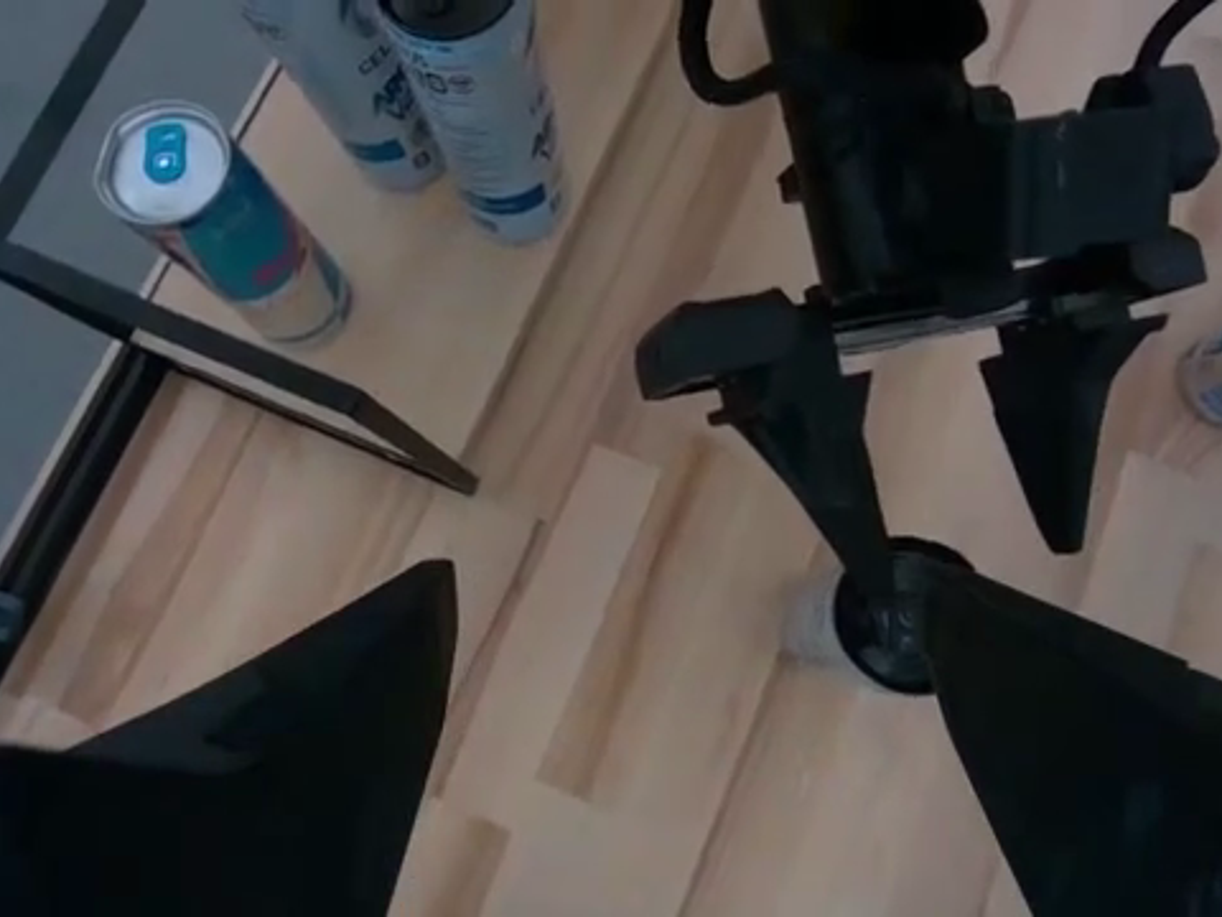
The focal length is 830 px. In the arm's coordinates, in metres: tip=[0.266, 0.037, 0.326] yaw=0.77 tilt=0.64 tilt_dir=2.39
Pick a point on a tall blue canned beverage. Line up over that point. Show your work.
Tall blue canned beverage: pixel (507, 202)
Going straight down, the gripper lands at: (680, 687)
Offset right in the picture ≈ -0.081 m
Offset up in the picture ≈ 0.222 m
Picture right, in the arm's axes = (cos(yaw), sin(yaw)) = (cos(0.77), sin(0.77)) = (0.718, 0.696)
Picture up, in the arm's axes = (-sin(yaw), cos(yaw)) = (-0.696, 0.718)
Move = offset right × picture right + offset up × picture up = -0.081 × (0.718, 0.696) + 0.222 × (-0.696, 0.718) = (-0.213, 0.103) m
Target = tip + move = (0.266, 0.037) + (-0.213, 0.103) = (0.053, 0.140) m
Distance to move = √((-0.213)² + 0.103²) = 0.237 m
Lined up before moving (within 0.02 m)? 0.237 ≥ 0.02, so no
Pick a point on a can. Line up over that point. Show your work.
Can: pixel (184, 189)
Going straight down, the gripper lands at: (680, 687)
Offset right in the picture ≈ -0.184 m
Offset up in the picture ≈ 0.173 m
Picture right, in the arm's axes = (cos(yaw), sin(yaw)) = (cos(0.77), sin(0.77)) = (0.718, 0.696)
Picture up, in the arm's axes = (-sin(yaw), cos(yaw)) = (-0.696, 0.718)
Move = offset right × picture right + offset up × picture up = -0.184 × (0.718, 0.696) + 0.173 × (-0.696, 0.718) = (-0.253, -0.004) m
Target = tip + move = (0.266, 0.037) + (-0.253, -0.004) = (0.013, 0.033) m
Distance to move = √((-0.253)² + (-0.004)²) = 0.253 m
Lined up before moving (within 0.02 m)? 0.253 ≥ 0.02, so no
